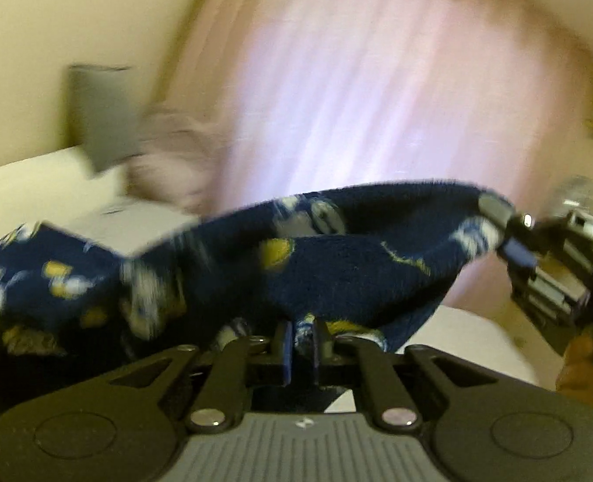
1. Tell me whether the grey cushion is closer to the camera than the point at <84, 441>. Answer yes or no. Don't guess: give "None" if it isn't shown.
no
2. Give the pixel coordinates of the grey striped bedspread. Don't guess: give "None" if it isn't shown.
None
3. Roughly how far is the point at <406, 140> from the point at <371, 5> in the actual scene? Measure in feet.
2.8
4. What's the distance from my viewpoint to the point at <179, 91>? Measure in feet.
5.5
